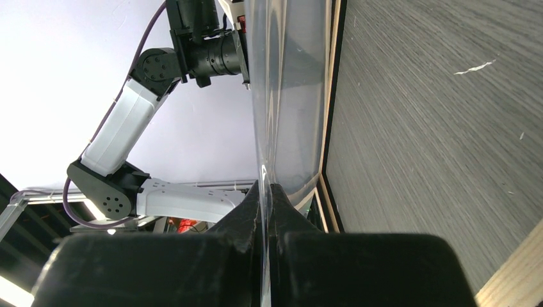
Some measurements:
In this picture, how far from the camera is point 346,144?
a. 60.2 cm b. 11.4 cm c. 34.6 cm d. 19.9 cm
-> c. 34.6 cm
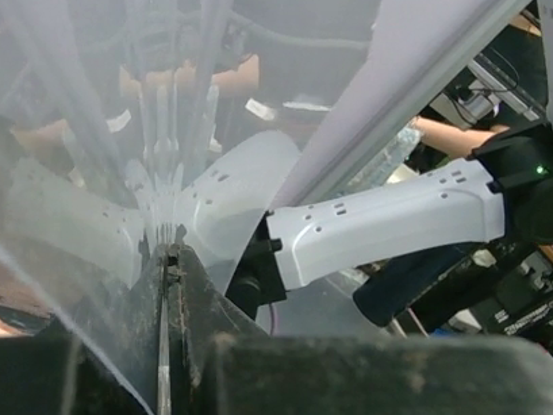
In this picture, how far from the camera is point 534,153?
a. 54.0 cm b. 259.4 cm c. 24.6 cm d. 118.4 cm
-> a. 54.0 cm
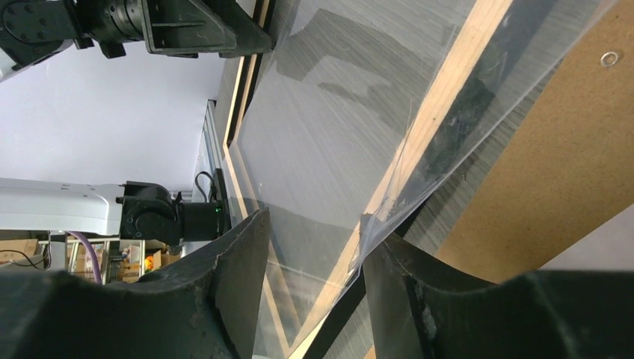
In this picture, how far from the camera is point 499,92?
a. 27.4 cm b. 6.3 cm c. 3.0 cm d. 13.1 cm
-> d. 13.1 cm
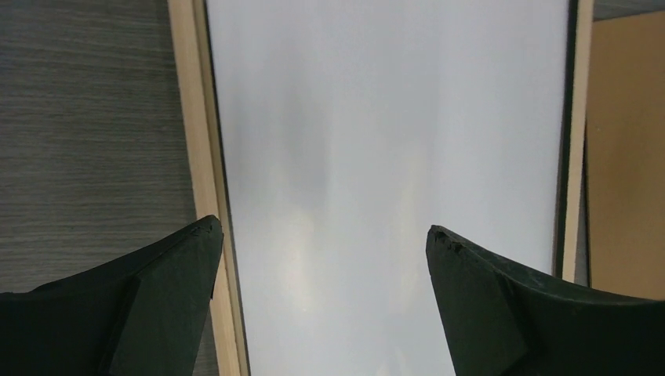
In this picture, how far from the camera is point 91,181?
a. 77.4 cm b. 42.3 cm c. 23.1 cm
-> c. 23.1 cm
